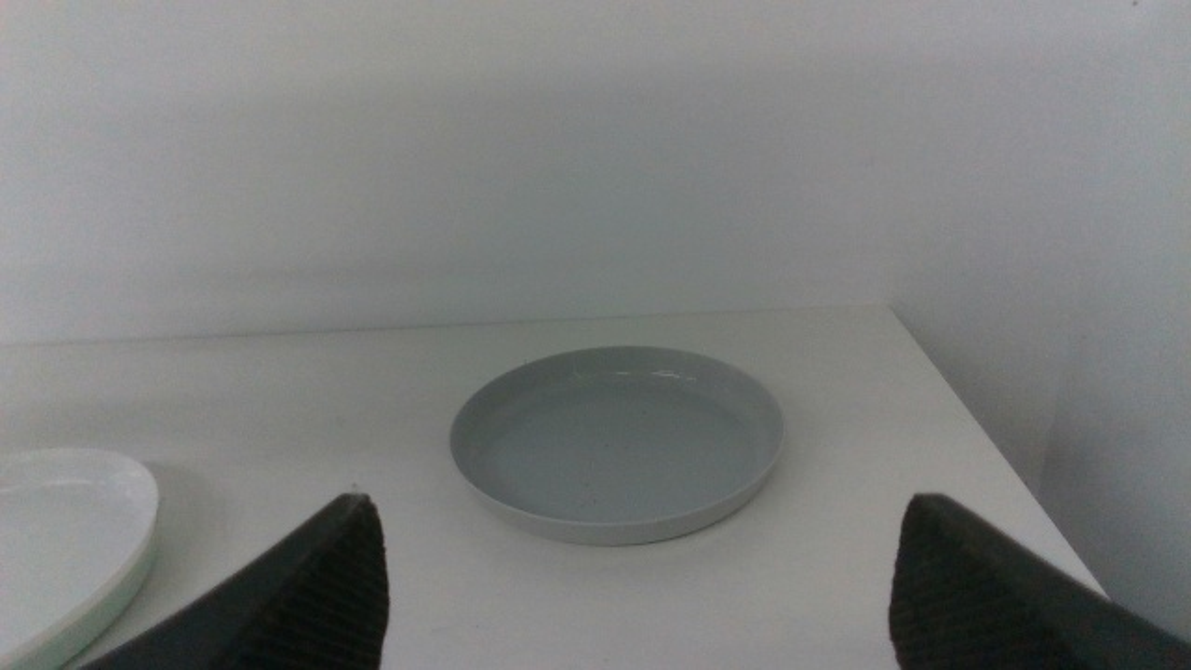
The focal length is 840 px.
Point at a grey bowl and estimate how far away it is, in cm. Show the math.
Pixel: (618, 438)
Edge pixels: (451, 445), (780, 445)
Apparent size = 780 − 451 = 329 px
Actual size ≈ 18.3 cm
Distance = focal length × actual size / apparent size = 840 × 18.3 / 329 = 46.7 cm
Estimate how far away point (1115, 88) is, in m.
0.581
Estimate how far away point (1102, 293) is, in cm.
60.8
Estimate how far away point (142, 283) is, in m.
0.653
